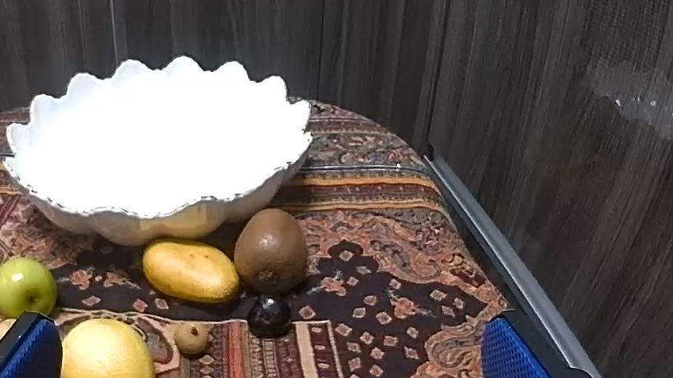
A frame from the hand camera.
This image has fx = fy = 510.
Need the mango located at <182, 270>'s length.

7.1 centimetres.

Compare the white scalloped bowl located at <140, 154> with the brown round fruit located at <269, 251>: which one is closer to the camera?

The brown round fruit.

Estimate the distance between the camera and the lemon located at <108, 375>.

25.5 centimetres.

what is distance of the mango located at <182, 270> to the camera

34.9 centimetres.

